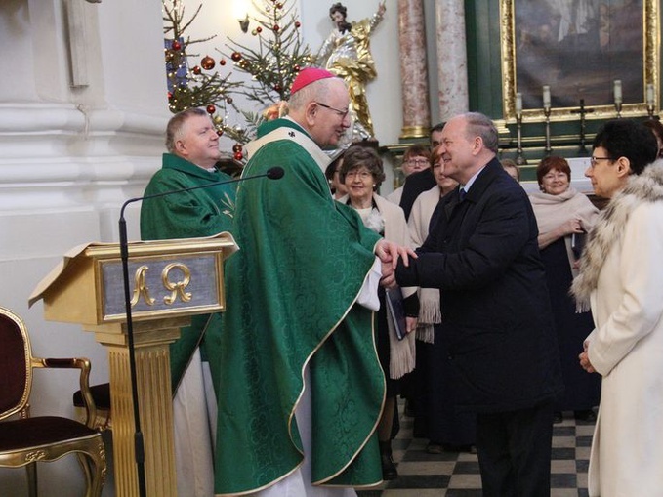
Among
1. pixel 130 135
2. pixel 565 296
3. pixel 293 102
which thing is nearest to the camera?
pixel 293 102

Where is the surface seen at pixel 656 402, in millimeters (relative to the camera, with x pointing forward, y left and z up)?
(3558, -1120, -531)

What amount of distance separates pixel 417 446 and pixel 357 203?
1564 mm

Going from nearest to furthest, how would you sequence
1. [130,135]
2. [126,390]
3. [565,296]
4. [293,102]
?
[126,390] → [293,102] → [130,135] → [565,296]

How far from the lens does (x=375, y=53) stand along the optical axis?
40.7 feet

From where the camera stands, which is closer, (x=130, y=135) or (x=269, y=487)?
(x=269, y=487)

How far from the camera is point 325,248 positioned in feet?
11.8

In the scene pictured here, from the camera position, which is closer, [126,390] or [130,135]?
[126,390]

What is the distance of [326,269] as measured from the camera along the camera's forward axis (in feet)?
11.8

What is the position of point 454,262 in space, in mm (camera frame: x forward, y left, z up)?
(3861, -459, -51)

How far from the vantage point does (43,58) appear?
456 cm

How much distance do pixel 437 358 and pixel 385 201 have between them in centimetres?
95

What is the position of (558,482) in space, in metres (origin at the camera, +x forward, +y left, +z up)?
(5.21, -1.14, -1.18)

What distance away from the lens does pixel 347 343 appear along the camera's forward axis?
12.2ft

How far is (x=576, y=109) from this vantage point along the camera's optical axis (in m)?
11.7

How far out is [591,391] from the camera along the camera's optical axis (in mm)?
6497

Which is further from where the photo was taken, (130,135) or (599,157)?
(130,135)

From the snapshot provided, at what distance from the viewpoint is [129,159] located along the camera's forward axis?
15.7 feet

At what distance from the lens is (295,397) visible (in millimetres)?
3533

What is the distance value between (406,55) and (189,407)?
807 centimetres

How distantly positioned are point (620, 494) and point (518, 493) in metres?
0.56

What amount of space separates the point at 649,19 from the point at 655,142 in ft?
27.6

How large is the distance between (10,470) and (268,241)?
1.55 metres
